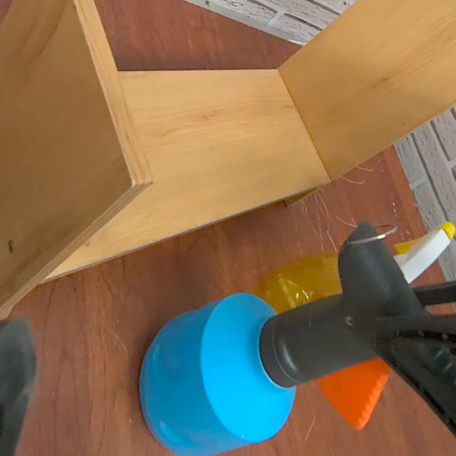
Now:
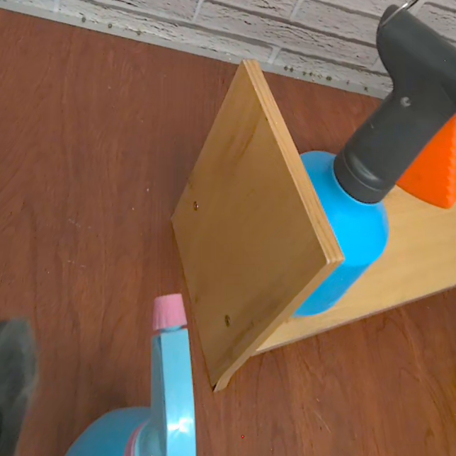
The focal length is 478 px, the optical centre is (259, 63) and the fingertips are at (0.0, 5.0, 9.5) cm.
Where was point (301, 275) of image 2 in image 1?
[102, 198]
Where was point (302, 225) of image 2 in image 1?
[108, 140]
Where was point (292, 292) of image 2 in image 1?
[91, 215]
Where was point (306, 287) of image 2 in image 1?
[108, 210]
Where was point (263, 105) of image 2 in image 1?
out of view
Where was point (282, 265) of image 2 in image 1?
[80, 185]
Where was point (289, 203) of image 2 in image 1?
[94, 113]
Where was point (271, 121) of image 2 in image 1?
[80, 11]
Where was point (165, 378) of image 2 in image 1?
out of view
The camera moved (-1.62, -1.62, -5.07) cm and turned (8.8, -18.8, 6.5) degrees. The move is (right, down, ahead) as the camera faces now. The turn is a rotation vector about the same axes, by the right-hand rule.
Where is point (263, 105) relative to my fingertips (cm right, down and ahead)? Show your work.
Match in image 1: out of view, so can't triangulate
Depth ≈ 32.6 cm
Right of the camera ≈ 0.3 cm
Down from the camera ≈ 2.7 cm
From the fingertips = (right, down, depth) - fingertips = (0.3, 2.7, 32.6) - (0.0, 5.0, 9.5) = (0.3, -2.3, 23.1) cm
Between the fingers? no
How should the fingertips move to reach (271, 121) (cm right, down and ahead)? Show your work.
Match in image 1: (80, 11)
Lens distortion: small
Without the rotation = (80, 11) rotated by (-8.8, 18.8, -6.5) degrees = (244, 97)
Parallax in x = 244 - 271 = -27 px
Pixels from centre = 244 - 259 = -15 px
Depth = (focal length × move right - pixels from centre × move ahead) / parallax = (478 × (-1.62) - (-15) × (-5.07)) / (-27) = (-774.36 - 76.05) / (-27) = -850.41 / (-27) = 31.5 cm
Right of the camera ≈ 0.8 cm
Down from the camera ≈ 3.6 cm
From the fingertips = (right, down, depth) - fingertips = (0.8, 3.6, 31.5) - (0.0, 5.0, 9.5) = (0.8, -1.4, 22.0) cm
Between the fingers? no
